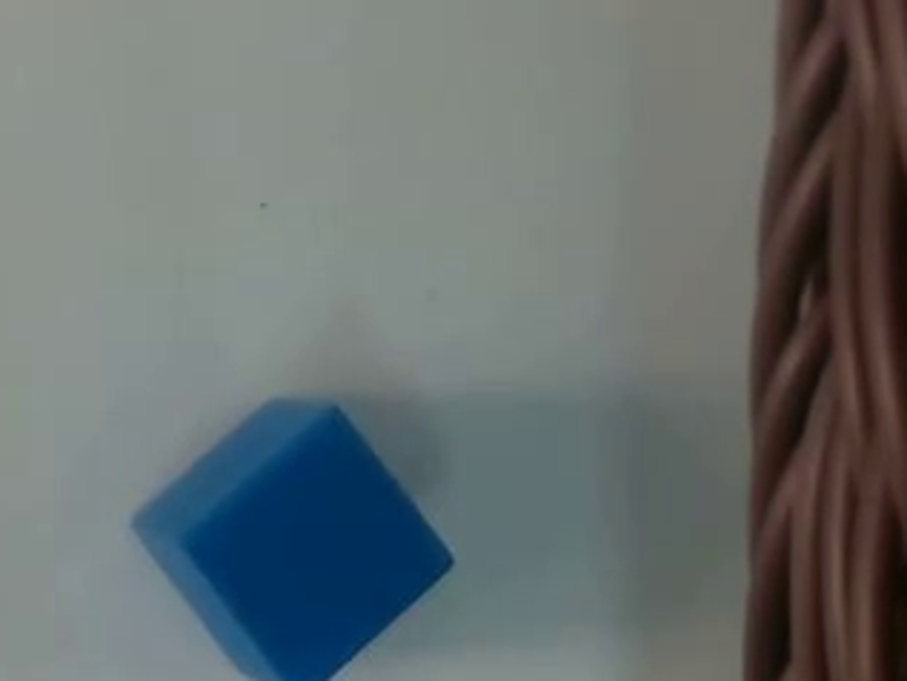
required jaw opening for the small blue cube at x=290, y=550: 3.6 centimeters
